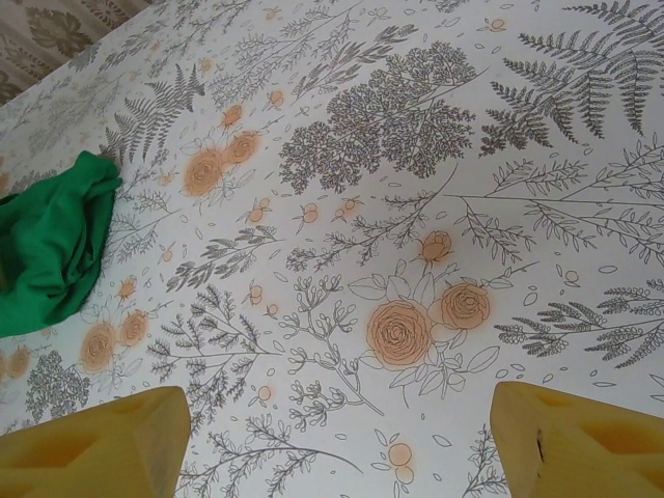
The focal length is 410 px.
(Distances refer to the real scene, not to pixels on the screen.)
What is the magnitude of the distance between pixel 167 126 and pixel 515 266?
1.102ft

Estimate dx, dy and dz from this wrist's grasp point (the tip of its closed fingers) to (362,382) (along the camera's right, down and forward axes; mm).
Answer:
(15, 43, 145)

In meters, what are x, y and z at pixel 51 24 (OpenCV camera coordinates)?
(-0.351, -0.278, 0.496)

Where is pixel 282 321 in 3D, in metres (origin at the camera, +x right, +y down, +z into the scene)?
(-0.035, 0.049, 0.273)

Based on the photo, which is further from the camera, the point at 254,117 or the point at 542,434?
the point at 254,117

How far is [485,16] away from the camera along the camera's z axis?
279 millimetres

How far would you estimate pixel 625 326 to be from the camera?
0.194 m

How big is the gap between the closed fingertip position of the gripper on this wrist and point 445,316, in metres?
0.150

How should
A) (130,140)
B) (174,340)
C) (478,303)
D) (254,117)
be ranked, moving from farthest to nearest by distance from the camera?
(130,140) > (254,117) > (174,340) > (478,303)

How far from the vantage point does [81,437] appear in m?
0.072

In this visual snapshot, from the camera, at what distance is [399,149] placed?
0.902ft

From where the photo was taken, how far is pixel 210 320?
11.74 inches

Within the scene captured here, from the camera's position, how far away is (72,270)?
0.336 m

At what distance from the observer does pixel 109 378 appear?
1.059 ft

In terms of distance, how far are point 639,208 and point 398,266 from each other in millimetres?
129

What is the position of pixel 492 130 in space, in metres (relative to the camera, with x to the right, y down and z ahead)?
(0.098, -0.074, 0.252)

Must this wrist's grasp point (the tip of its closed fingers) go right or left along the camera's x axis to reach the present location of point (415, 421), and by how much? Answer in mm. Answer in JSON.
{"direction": "right", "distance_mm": 43}

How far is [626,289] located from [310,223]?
18.8 centimetres

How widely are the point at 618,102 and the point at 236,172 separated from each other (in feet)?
0.868

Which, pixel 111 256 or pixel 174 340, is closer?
pixel 174 340

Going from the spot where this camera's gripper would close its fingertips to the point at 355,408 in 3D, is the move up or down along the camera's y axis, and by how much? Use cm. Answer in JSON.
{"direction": "down", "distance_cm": 5.7}

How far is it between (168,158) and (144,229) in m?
0.071

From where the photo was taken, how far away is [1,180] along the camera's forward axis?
0.498 m

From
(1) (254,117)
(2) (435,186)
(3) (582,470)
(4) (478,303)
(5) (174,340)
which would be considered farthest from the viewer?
(1) (254,117)

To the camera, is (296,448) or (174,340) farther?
(174,340)

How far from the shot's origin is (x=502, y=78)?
0.850 feet

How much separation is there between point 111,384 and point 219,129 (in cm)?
23.0
